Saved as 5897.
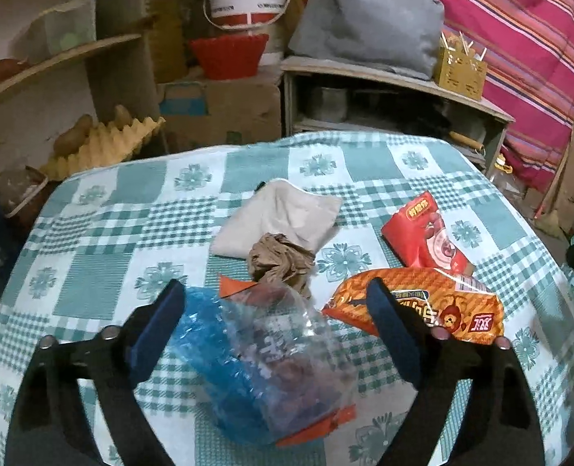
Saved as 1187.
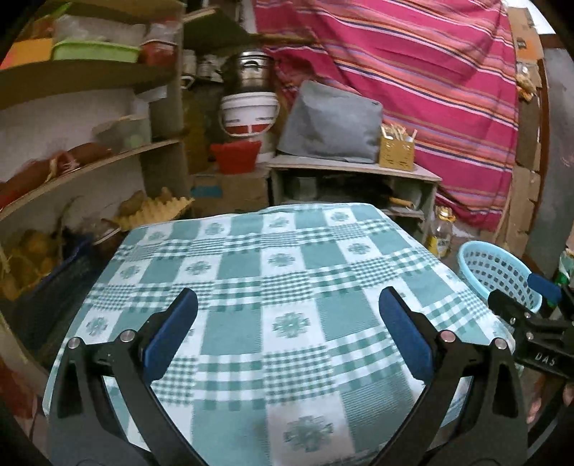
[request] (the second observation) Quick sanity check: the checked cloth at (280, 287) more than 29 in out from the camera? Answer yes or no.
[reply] No.
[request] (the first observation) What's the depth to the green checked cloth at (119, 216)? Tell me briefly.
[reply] Somewhere near 9.6 in.
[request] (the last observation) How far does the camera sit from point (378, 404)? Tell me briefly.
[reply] 6.4 in from the camera.
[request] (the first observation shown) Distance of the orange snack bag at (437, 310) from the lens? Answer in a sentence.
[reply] It's 6.2 in away.
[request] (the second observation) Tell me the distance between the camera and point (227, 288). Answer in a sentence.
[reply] The camera is 13.4 in from point (227, 288).
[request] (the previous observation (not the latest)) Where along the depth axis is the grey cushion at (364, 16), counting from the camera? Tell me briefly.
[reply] 19.6 in, roughly.
